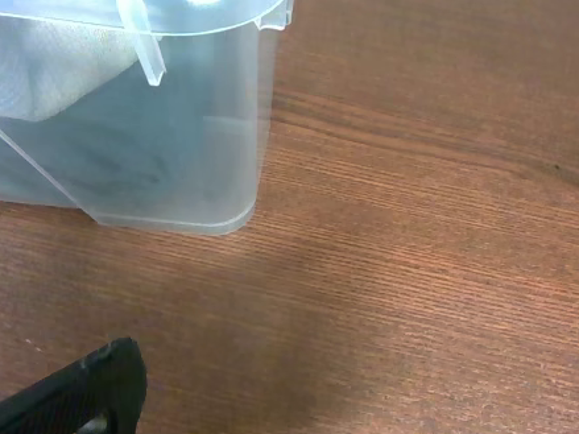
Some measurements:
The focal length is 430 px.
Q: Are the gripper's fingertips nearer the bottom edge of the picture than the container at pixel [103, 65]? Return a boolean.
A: True
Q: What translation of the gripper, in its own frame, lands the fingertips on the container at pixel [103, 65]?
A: Left 6.4 centimetres; up 5.8 centimetres; forward 4.5 centimetres
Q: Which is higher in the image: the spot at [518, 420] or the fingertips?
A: The fingertips
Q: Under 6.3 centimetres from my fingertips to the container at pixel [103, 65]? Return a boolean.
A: False
